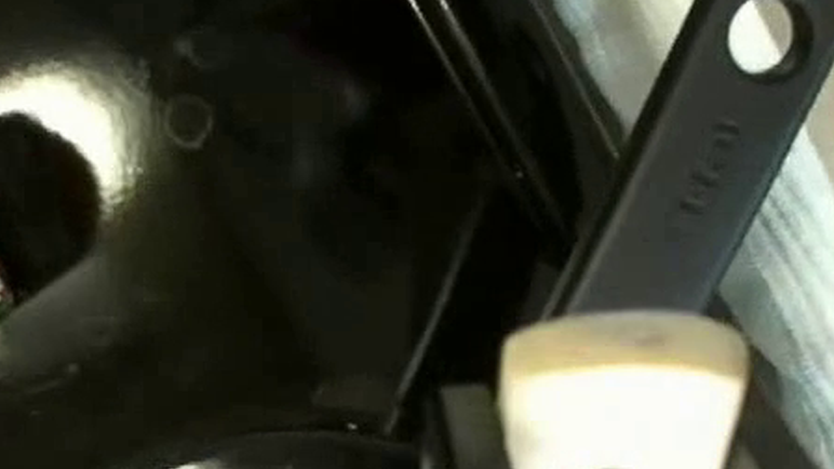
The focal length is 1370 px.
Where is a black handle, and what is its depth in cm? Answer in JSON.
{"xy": [697, 159], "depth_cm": 27.9}
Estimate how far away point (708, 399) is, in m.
0.157
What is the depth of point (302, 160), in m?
0.388
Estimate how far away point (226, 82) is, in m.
0.383
